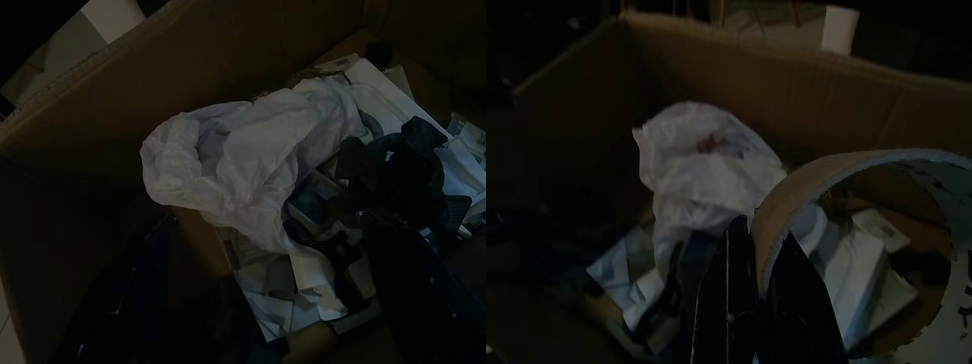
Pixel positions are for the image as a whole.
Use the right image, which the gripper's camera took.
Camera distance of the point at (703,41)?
32.6 cm.
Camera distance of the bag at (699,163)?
30.6 cm.
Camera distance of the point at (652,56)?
37.3 cm.
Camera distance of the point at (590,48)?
33.3 cm.
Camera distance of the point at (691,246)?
29.8 cm.
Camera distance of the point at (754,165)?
32.8 cm.
